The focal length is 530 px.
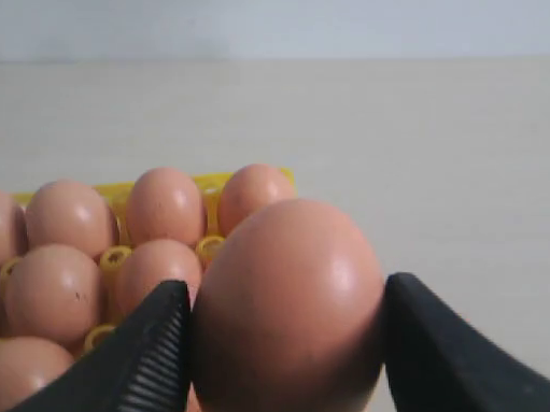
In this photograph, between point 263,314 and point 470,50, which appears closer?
point 263,314

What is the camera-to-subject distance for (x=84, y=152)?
1.340ft

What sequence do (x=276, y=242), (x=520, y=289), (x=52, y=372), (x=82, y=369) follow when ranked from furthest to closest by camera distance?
(x=520, y=289)
(x=52, y=372)
(x=276, y=242)
(x=82, y=369)

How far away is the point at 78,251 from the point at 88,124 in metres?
0.23

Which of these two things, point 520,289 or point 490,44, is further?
point 490,44

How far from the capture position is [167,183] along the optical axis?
10.30 inches

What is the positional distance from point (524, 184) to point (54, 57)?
441 millimetres

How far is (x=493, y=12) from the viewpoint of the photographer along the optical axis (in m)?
0.47

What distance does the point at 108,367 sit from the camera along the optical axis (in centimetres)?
8.3

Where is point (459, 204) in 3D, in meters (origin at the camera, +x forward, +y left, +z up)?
(0.356, -0.123, 0.001)

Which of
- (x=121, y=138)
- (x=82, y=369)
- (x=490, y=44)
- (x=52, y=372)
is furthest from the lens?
(x=490, y=44)

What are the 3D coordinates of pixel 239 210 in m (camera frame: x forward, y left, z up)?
(0.258, 0.017, -0.002)

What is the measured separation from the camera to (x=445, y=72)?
483 mm

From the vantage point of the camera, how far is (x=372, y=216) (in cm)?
35.0

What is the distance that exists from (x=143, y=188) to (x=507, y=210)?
0.774ft

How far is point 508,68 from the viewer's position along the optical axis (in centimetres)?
48.7

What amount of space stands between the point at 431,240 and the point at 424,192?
0.05 metres

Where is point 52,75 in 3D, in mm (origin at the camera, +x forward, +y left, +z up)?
(495, 208, 122)

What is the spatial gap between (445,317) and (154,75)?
445 mm

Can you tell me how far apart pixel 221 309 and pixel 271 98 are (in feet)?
1.23

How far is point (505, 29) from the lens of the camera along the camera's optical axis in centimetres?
48.6

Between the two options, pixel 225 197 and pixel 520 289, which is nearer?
pixel 225 197

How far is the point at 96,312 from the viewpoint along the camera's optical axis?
0.24 m
